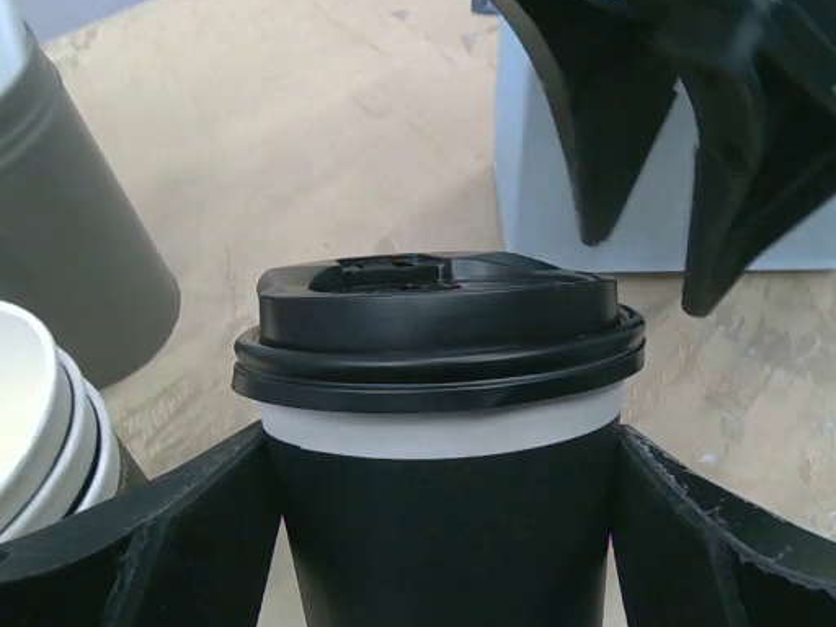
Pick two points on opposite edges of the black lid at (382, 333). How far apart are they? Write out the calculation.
Real size ≈ 8.0 cm
Edge pixels: (239, 337), (644, 328)
Size in the image = √((644 - 239)² + (337 - 328)²) = 405 px
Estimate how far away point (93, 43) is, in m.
0.519
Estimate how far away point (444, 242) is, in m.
0.403
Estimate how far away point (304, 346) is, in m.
0.110
